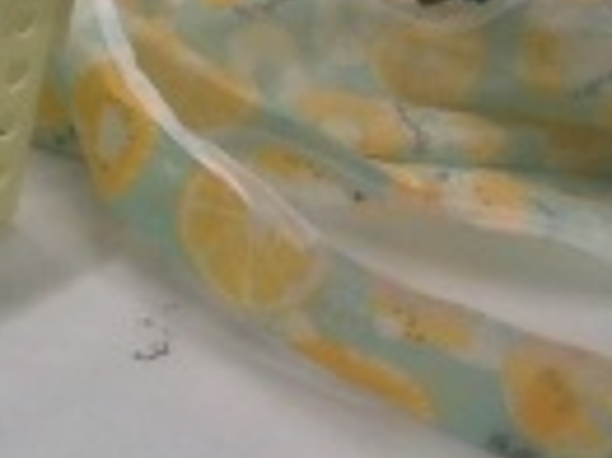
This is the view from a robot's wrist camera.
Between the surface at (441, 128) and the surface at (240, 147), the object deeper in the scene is the surface at (441, 128).
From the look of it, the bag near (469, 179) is 398 mm from the camera.
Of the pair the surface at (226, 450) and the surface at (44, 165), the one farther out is the surface at (44, 165).
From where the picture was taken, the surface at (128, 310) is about 278 mm away.
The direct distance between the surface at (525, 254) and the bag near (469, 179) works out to 48 mm.
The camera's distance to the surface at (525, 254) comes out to 360 mm.
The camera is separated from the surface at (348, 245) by 346 mm.
